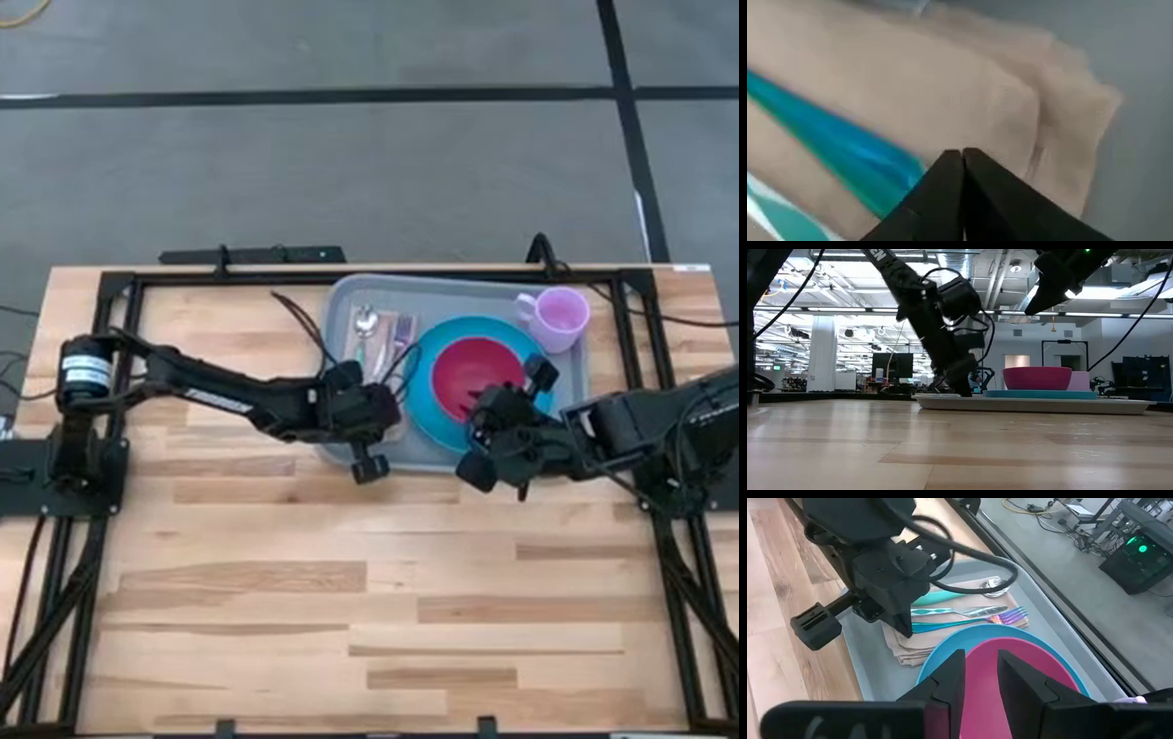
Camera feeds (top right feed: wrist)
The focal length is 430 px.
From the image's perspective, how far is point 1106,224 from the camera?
0.116 m

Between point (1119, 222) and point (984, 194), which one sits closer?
point (984, 194)

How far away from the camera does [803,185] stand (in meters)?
0.125

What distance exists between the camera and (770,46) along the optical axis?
0.133 meters

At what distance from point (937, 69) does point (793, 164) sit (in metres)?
0.052

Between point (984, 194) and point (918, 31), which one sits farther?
point (918, 31)

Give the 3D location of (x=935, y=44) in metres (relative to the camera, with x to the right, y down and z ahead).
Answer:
(-0.007, -0.022, 0.124)

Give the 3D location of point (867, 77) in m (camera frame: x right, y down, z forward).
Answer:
(-0.028, -0.013, 0.127)

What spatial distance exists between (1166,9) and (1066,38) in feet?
0.097

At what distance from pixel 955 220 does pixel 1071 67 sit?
0.221 feet

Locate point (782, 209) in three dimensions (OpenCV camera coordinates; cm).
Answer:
(-5.1, 2.6, 12.2)

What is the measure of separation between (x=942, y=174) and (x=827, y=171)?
0.050 m

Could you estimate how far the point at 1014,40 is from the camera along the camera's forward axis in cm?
12.6

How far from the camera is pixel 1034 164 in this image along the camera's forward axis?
0.119 metres

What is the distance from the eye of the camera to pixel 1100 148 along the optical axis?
0.120 meters

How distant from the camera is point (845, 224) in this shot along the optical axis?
0.400 feet

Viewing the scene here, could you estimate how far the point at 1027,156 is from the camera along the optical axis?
118mm

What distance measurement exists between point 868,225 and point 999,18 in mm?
71

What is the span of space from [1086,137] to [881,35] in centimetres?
6.5

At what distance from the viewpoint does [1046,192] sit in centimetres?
11.8
